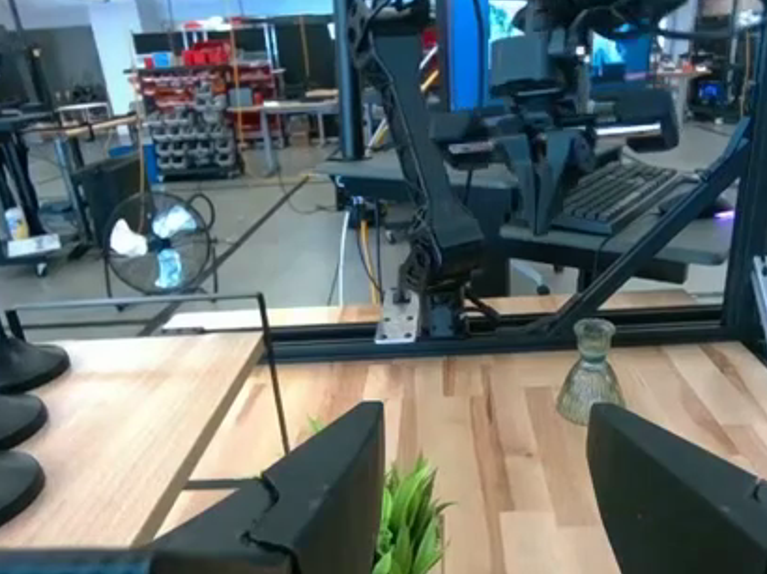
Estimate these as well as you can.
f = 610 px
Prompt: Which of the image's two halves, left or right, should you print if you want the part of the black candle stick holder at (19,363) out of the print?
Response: right

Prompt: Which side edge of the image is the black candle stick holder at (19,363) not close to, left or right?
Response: right

